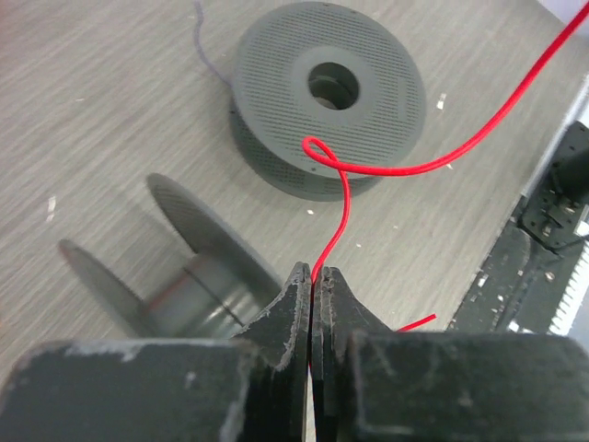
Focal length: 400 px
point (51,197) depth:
38 centimeters.
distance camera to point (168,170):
41 centimeters.
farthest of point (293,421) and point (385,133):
Point (385,133).
